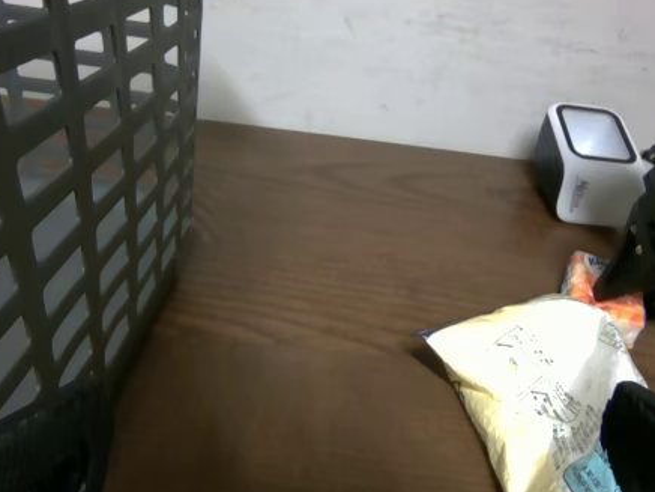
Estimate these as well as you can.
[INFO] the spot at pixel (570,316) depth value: 268mm
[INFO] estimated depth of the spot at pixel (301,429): 262mm
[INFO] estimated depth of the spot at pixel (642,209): 296mm
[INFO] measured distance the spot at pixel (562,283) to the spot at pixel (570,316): 132mm
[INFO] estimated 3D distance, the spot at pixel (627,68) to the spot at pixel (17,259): 595mm
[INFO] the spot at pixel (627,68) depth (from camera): 513mm
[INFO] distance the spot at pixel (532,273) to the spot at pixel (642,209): 113mm
